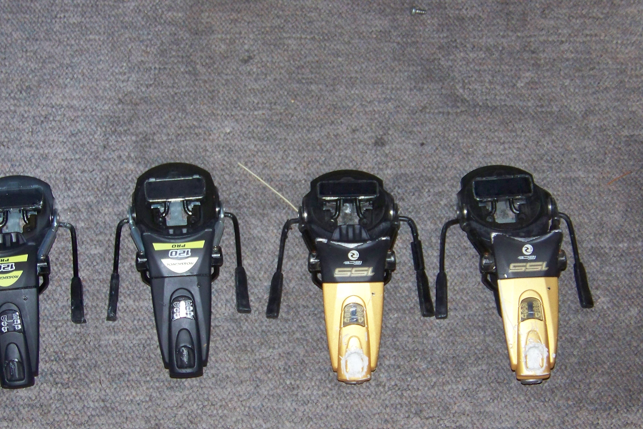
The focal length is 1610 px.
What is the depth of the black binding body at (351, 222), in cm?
140.2
